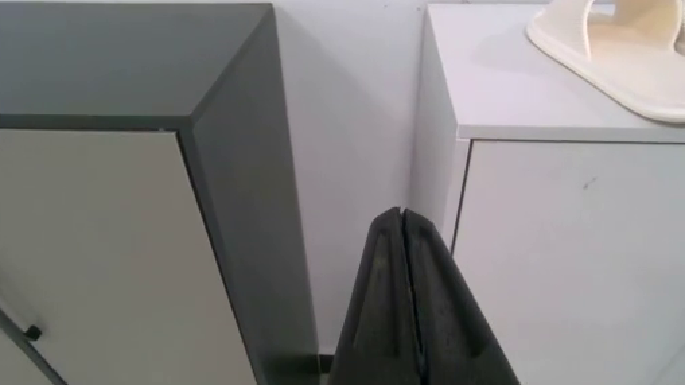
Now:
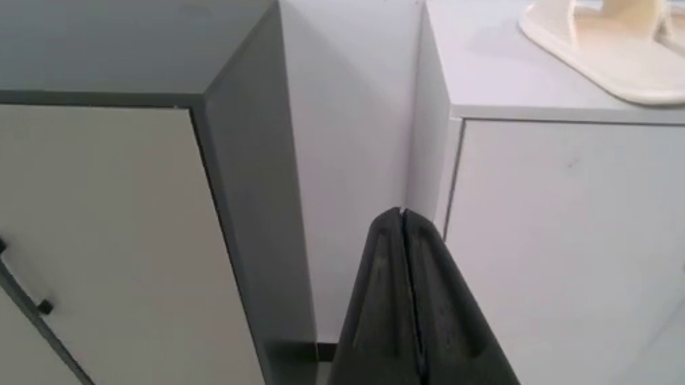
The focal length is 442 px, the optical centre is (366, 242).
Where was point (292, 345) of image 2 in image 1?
[293, 358]
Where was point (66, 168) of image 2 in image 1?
[48, 194]
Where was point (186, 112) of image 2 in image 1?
[173, 134]
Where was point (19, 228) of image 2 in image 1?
[1, 253]
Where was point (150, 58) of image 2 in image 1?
[135, 74]
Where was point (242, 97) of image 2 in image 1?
[235, 113]
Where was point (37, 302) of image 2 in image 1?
[24, 328]
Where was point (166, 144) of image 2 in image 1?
[152, 168]
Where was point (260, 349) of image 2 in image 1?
[258, 371]
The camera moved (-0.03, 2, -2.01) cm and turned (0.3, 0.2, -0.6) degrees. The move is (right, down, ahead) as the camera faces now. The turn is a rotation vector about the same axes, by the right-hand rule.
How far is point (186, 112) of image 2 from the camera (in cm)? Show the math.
Match in image 1: (173, 134)
Lens distortion: small
Without the rotation = (173, 134) rotated by (-0.3, -0.2, 0.6) degrees = (173, 134)
Shift in y = 134 - 112 = 22 px
Pixels from centre = 134 - 242 = -108 px
Depth = (focal length * move down - pixels from centre * move ahead) / shift = (442 * 2 - (-108) * (-2.01)) / 22 = (884 - 217.08) / 22 = 666.92 / 22 = 30.3 cm
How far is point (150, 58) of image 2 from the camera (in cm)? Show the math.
Match in image 1: (135, 74)
Lens distortion: small
Without the rotation = (135, 74) rotated by (-0.3, -0.2, 0.6) degrees = (135, 74)
Shift in y = 74 - 58 = 16 px
Pixels from centre = 74 - 242 = -168 px
Depth = (focal length * move down - pixels from centre * move ahead) / shift = (442 * 2 - (-168) * (-2.01)) / 16 = (884 - 337.68) / 16 = 546.32 / 16 = 34.1 cm
